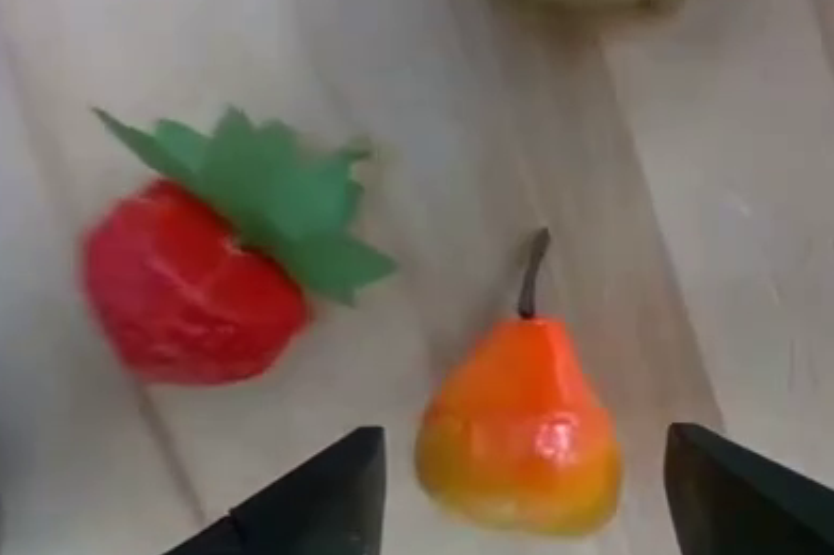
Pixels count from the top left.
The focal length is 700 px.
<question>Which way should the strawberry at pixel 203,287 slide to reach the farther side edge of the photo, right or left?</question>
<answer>Right.</answer>
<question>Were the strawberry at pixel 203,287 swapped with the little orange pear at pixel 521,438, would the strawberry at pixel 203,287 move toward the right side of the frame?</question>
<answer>Yes.</answer>
